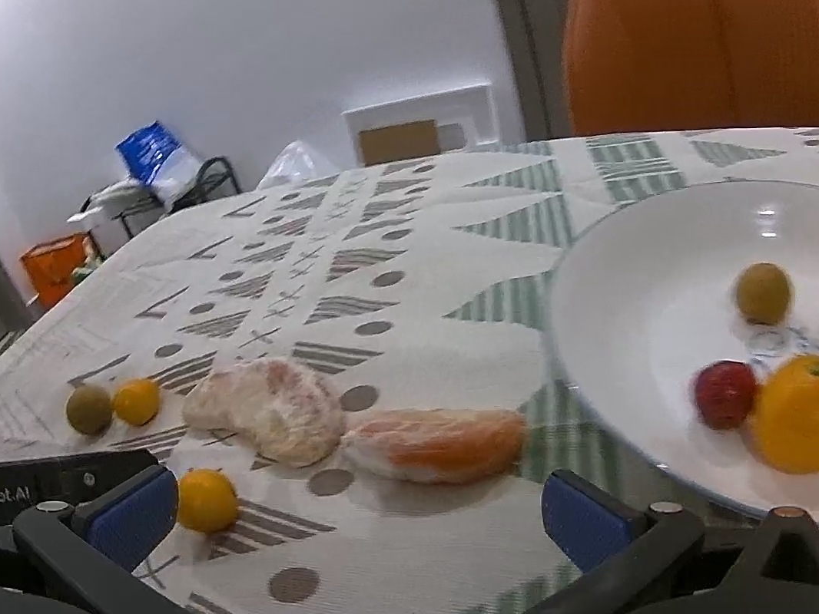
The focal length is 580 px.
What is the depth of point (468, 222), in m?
0.351
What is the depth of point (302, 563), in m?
0.186
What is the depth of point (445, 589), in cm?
16.2
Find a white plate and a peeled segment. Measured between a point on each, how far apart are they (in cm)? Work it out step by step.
White plate: at (641, 294), depth ~ 22.7 cm
Peeled segment: at (419, 446), depth ~ 19.2 cm
Gap in the image plane ~ 11.6 cm
Depth gap = 22.7 - 19.2 = 3.5 cm
Straight-line distance = sqrt(gap in the image plane**2 + depth gap**2) = sqrt(11.6**2 + 3.5**2) = 12.1 cm
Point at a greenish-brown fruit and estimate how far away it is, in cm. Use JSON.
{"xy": [91, 411], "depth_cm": 28.4}
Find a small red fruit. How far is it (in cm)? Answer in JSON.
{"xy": [726, 387], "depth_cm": 16.3}
